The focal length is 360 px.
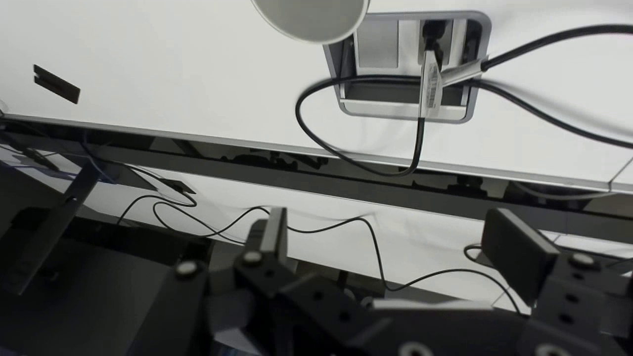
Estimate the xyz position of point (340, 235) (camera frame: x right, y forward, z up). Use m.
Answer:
(0.067, 0.983, -0.156)

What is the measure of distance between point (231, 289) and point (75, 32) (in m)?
0.54

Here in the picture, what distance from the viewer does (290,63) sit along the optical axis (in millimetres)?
435

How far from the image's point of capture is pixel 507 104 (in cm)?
39.7

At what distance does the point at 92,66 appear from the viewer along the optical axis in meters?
0.57

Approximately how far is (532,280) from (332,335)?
0.287 feet

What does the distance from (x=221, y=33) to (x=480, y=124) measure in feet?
1.07

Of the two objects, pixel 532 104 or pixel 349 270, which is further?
pixel 349 270

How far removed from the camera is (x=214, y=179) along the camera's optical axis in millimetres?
860

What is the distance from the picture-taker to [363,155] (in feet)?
1.88

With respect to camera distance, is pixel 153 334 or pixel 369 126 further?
pixel 369 126

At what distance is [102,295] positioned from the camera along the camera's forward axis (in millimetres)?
926

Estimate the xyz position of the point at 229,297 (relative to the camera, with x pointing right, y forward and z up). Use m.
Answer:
(-0.026, 0.109, -0.036)

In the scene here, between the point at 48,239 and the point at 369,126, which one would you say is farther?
the point at 48,239

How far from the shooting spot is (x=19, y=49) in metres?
0.58

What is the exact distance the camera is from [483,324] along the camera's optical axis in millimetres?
92

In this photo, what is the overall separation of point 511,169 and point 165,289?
0.51m
